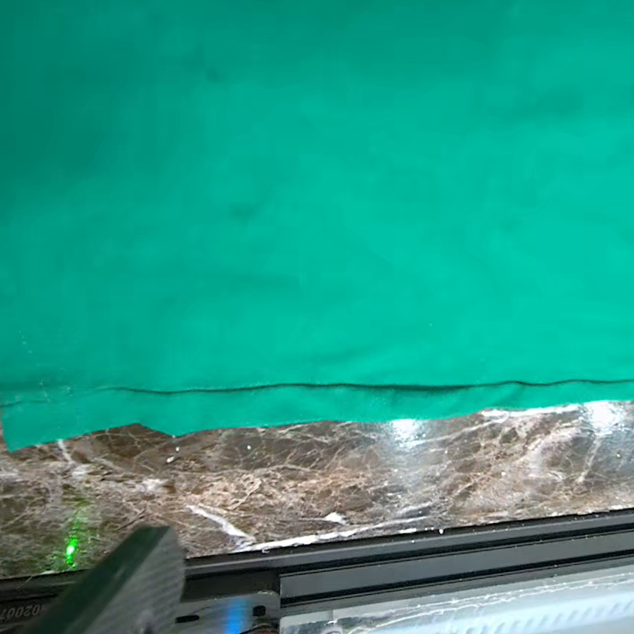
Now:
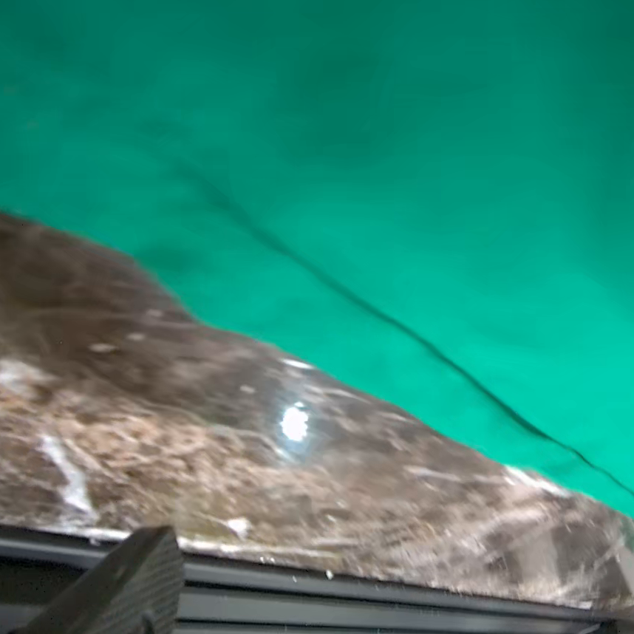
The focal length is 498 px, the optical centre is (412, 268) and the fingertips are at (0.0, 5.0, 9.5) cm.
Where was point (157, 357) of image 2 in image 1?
[194, 452]
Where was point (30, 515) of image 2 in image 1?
[222, 546]
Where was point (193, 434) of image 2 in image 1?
[250, 479]
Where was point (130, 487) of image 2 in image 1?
[251, 516]
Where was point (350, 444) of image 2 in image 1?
[340, 448]
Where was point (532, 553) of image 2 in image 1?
[624, 461]
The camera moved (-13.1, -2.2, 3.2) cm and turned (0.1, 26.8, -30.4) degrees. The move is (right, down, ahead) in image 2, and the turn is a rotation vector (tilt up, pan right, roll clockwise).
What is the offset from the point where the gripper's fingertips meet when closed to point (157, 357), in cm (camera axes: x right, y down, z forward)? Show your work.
In image 1: (194, 452)
Lens distortion: small
Corrected for the turn = (194, 452) rotated by (-0.1, -26.8, 30.4) degrees = (-297, 259)
Parallax in x = -297 − 157 = -454 px
Pixels from centre = -297 − 412 = -709 px
Depth = (focal length × move right − pixels from centre × move ahead) ÷ parallax = (498 × (-13.1) − (-709) × 3.2) ÷ (-454) = (-6523.8 − (-2268.8)) ÷ (-454) = -4255 ÷ (-454) = 9.4 cm
Right of the camera = (x − centre x) × depth ÷ focal length = (157 − 412) × 9.4 ÷ 498 = -4.8 cm
Down from the camera = (y − centre y) × depth ÷ focal length = (357 − 268) × 9.4 ÷ 498 = 1.7 cm
From the fingertips = (right, down, depth) − fingertips = (-4.8, 1.7, 9.4) − (0.0, 5.0, 9.5) = (-4.8, -3.3, -0.1) cm
Is that point where the fingertips would close? no
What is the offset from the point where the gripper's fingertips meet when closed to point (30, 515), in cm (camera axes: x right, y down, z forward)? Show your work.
In image 1: (222, 546)
Lens distortion: small
Corrected for the turn = (222, 546) rotated by (-0.1, -26.8, 30.4) degrees = (-332, 403)
Parallax in x = -332 − 30 = -362 px
Pixels from centre = -332 − 412 = -744 px
Depth = (focal length × move right − pixels from centre × move ahead) ÷ parallax = (498 × (-13.1) − (-744) × 3.2) ÷ (-362) = (-6523.8 − (-2380.8)) ÷ (-362) = -4143 ÷ (-362) = 11.4 cm
Right of the camera ≈ -8.8 cm
Down from the camera ≈ 5.3 cm
From the fingertips = (right, down, depth) − fingertips = (-8.8, 5.3, 11.4) − (0.0, 5.0, 9.5) = (-8.8, 0.3, 1.9) cm
Is that point where the fingertips would close? no
